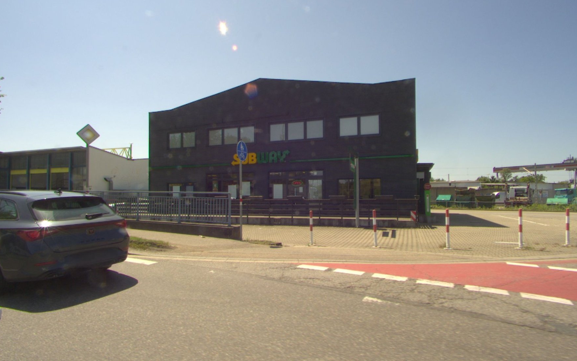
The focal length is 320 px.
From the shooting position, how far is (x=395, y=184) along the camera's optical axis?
17.2 metres

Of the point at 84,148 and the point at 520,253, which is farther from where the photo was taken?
the point at 84,148

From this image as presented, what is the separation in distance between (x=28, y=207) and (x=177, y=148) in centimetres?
1866

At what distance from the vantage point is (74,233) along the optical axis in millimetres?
4504

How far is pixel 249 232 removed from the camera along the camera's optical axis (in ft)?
46.0

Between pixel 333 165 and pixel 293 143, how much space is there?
281cm

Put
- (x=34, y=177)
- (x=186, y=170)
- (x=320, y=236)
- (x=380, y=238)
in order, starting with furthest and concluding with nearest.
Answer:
(x=34, y=177), (x=186, y=170), (x=320, y=236), (x=380, y=238)

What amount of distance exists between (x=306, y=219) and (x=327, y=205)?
2990 millimetres

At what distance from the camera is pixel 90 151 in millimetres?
31342

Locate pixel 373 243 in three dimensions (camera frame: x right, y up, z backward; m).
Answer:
(2.66, -1.90, -10.09)

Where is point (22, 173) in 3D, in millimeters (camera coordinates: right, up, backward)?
(-31085, 760, -37448)

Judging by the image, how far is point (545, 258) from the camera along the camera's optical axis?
7407 mm

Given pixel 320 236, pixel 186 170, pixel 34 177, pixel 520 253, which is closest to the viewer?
pixel 520 253

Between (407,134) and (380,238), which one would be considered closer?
(380,238)

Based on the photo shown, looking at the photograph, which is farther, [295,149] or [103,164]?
[103,164]

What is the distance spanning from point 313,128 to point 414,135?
5599 mm

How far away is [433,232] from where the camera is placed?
1261 cm

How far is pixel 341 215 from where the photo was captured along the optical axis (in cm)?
1751

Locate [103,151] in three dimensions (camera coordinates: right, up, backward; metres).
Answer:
(-18.82, 2.81, -32.68)

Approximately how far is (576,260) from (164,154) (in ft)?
72.5

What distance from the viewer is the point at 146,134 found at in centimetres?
2383

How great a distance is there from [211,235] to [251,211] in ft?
22.2

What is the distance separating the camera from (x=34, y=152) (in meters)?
33.9
